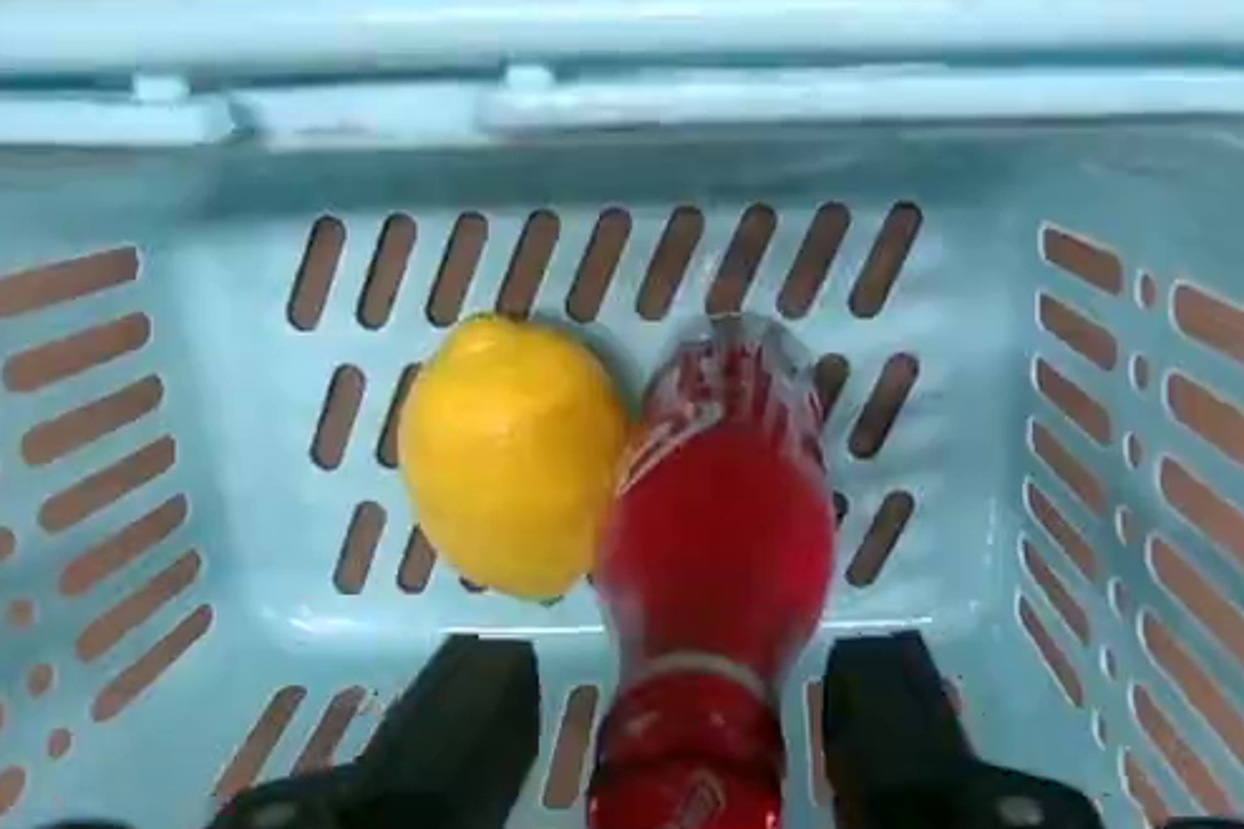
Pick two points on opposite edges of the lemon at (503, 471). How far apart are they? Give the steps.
Real span ~ 7.6 cm
Endpoints: (471, 581), (545, 327)
Span in the image = sqrt((545 - 471)**2 + (581 - 327)**2) = 265 px
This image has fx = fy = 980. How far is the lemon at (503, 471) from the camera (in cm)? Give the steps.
Depth = focal length * real span / span in the image = 980 * 7.6 / 265 = 28.1 cm
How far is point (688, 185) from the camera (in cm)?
29.0
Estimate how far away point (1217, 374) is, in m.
0.19
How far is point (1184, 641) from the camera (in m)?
0.21
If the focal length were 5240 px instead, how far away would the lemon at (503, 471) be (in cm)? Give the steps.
Depth = focal length * real span / span in the image = 5240 * 7.6 / 265 = 150.3 cm
